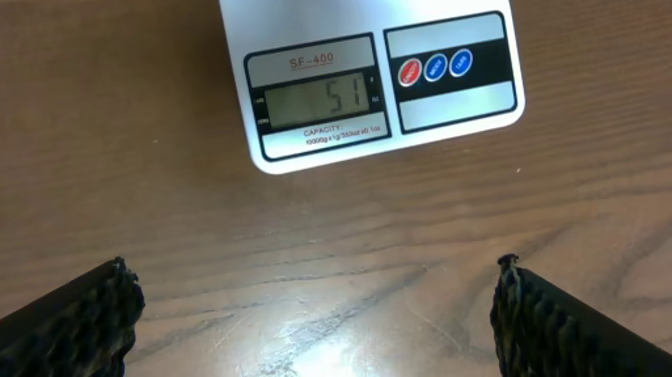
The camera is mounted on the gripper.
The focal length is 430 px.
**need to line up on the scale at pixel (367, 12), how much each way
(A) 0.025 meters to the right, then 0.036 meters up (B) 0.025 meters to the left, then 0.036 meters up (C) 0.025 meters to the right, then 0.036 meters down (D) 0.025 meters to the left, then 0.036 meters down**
A

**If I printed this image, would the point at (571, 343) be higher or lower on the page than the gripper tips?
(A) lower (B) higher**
A

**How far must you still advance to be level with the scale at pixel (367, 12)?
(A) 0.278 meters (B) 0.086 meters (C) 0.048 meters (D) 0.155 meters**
D

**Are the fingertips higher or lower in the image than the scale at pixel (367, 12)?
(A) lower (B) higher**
A

